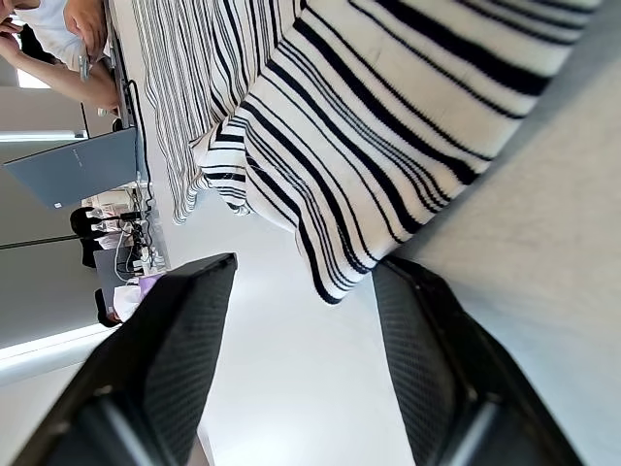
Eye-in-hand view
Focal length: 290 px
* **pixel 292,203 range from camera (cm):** 11
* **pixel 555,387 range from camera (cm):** 7
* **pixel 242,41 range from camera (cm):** 14
